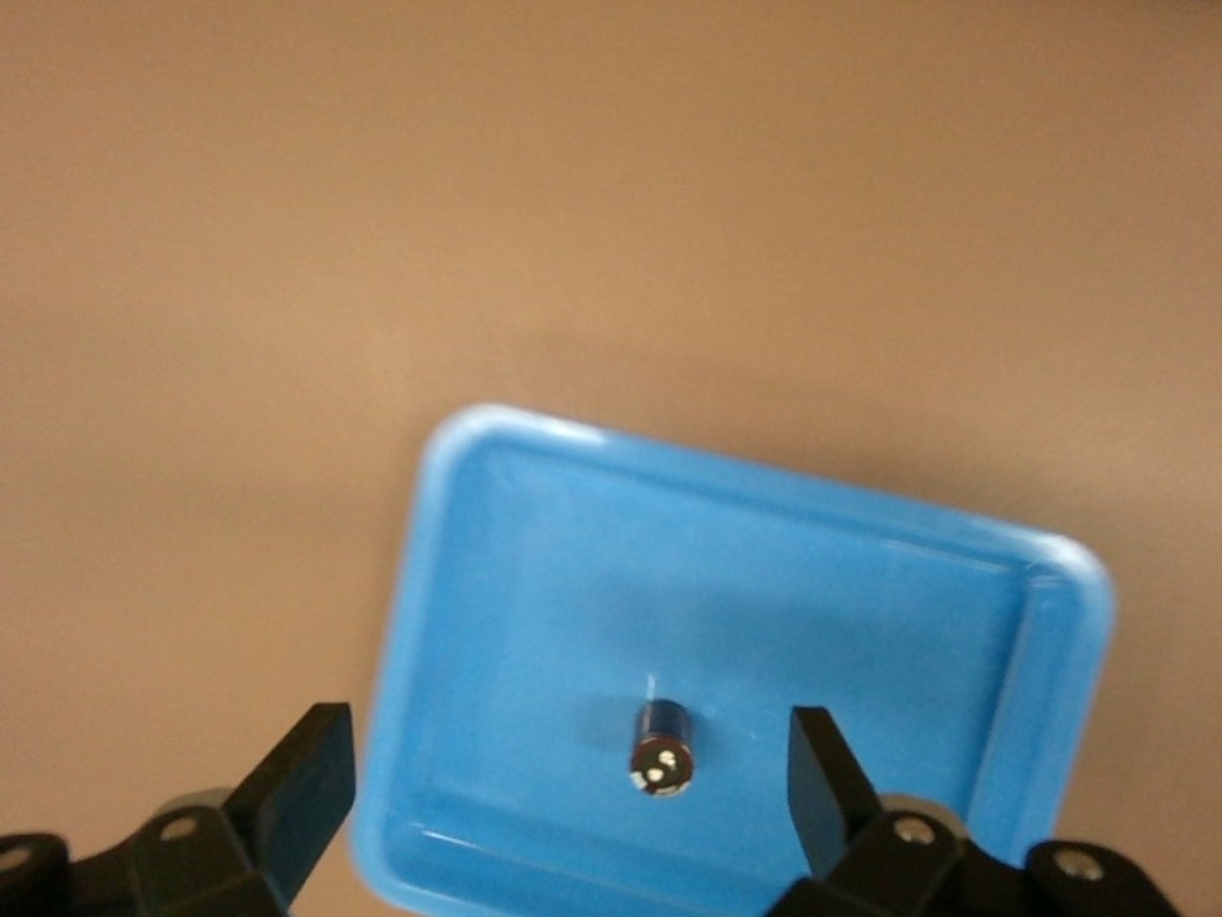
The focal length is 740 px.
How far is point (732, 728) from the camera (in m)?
0.381
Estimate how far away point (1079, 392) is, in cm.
35.7
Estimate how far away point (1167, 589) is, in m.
0.362
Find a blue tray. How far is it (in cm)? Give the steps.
Position in the image: (596, 572)
Opposite edges: (387, 644), (1063, 789)
Span in pixels = √((1063 − 387)² + (789 − 644)²) = 691 px
Actual span ≈ 32.9 cm
Distance = focal length × actual span ÷ span in pixels = 740 × 32.9 ÷ 691 = 35.2 cm
